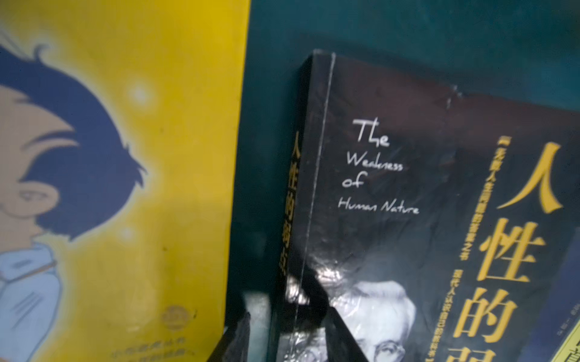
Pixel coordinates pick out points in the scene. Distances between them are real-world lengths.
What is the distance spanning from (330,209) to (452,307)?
85mm

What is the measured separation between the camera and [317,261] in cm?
8.8

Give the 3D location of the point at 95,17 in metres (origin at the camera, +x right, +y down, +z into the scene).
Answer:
(-0.057, -0.048, 0.060)

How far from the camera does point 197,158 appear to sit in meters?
0.07

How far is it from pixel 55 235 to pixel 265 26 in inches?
4.01

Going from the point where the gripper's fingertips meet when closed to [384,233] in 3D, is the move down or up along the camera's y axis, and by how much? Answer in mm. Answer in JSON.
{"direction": "up", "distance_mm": 31}

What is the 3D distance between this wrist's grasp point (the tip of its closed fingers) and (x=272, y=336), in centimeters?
2.1

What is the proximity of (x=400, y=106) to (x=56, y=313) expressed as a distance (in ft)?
0.49

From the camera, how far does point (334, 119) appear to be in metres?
0.08

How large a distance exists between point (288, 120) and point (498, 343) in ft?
0.53

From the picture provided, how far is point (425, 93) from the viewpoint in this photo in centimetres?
8.0

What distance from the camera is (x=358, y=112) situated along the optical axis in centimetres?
7.8

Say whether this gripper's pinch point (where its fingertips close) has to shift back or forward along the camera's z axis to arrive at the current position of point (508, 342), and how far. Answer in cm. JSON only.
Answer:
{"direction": "forward", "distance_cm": 1.8}

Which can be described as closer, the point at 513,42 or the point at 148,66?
the point at 148,66

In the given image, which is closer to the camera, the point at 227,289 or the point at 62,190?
the point at 62,190

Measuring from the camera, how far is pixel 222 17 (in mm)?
68

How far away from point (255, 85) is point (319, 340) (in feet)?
0.36

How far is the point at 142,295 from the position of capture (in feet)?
0.26

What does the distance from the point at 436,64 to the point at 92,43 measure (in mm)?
134

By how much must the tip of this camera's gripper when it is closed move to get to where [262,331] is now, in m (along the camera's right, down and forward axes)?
(-0.013, 0.019, 0.009)

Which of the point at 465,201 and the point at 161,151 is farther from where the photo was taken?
the point at 465,201

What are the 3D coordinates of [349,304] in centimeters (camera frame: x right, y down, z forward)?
(2.9, 5.1, 9.4)

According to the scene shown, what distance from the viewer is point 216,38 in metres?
0.07

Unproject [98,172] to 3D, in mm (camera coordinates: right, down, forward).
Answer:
(-64, -5, 69)

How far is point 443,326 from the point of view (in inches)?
4.15
